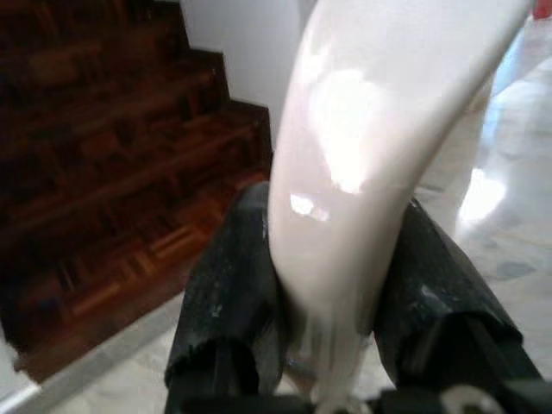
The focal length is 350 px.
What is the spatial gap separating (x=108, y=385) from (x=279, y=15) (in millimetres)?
1075

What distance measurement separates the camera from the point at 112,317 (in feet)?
2.89

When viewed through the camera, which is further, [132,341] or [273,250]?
[132,341]

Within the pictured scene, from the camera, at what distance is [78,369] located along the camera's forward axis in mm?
871

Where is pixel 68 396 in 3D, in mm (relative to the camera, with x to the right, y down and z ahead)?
(-523, 486, 878)

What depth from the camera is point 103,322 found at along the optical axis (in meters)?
0.87

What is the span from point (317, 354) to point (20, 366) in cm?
100.1

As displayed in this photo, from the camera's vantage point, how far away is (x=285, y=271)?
0.06 metres

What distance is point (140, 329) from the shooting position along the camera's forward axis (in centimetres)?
94.5

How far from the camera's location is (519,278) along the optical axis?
101.0 centimetres

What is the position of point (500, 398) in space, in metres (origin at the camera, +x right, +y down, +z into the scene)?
(0.049, 0.043, 0.077)

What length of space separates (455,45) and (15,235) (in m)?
1.11

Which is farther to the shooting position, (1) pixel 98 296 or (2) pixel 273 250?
(1) pixel 98 296

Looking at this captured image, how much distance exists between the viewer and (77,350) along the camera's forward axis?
85.4 centimetres

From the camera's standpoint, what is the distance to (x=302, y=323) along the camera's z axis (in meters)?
0.07

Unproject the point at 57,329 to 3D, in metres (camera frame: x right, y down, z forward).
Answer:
(-0.527, 0.303, 0.838)

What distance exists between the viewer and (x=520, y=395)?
79 mm

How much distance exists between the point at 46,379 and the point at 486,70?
106.4 cm

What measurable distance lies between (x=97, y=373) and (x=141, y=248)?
337 mm

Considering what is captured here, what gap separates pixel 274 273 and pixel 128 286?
95.4cm
